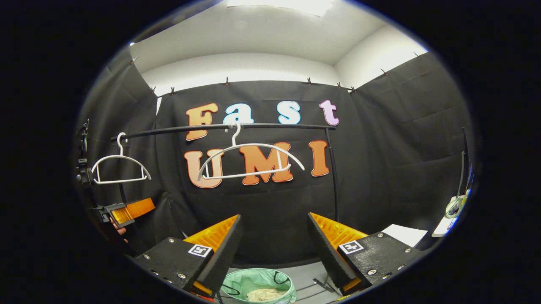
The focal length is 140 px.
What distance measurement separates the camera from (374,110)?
1.085 meters

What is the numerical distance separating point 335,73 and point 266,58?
4.335ft

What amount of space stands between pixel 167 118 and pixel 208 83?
862 mm

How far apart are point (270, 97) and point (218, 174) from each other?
85.8 centimetres

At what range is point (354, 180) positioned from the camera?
3.636ft

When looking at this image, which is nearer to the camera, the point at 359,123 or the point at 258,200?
the point at 258,200

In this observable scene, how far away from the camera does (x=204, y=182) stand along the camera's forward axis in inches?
36.12

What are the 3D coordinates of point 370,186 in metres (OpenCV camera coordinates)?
(1.060, 0.387, 1.135)

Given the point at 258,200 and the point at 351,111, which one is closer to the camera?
the point at 258,200

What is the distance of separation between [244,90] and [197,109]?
1.506 feet

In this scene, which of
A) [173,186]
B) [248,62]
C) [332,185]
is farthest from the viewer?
[248,62]

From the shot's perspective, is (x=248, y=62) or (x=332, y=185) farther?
(x=248, y=62)

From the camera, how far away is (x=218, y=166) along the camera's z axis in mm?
955

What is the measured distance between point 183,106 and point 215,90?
1.119ft

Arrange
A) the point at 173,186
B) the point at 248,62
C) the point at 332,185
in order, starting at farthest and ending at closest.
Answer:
the point at 248,62, the point at 332,185, the point at 173,186

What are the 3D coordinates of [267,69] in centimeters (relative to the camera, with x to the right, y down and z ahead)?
(-6.0, -147.9, 166.5)

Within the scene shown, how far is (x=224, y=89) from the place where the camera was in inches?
42.28

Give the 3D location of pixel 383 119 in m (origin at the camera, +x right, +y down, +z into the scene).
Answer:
(1.167, -0.416, 0.993)

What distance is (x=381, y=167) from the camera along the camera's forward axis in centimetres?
104.5

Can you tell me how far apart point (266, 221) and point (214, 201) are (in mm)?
435

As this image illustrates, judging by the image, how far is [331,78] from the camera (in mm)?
1865

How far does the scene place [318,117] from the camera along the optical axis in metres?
1.142

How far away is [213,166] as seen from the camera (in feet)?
3.109
